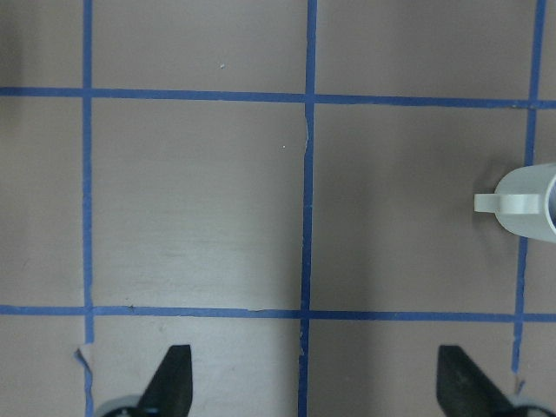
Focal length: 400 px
In the eye-in-hand camera, the up/down gap between the gripper's aim and the cup is 4.0cm up.
Aligning the TCP with the cup requires a shift to the right.
The camera sees the cup at a depth of 36.3cm.
